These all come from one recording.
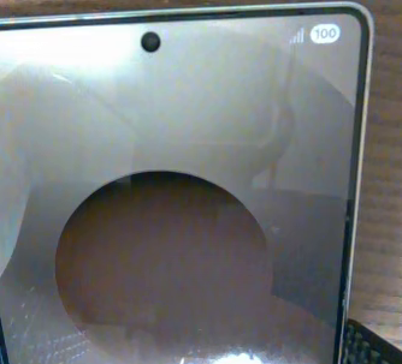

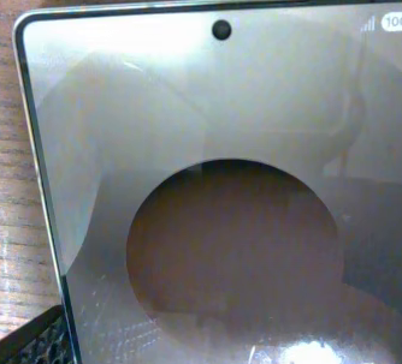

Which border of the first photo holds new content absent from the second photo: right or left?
right
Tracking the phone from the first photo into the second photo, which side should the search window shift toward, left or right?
right
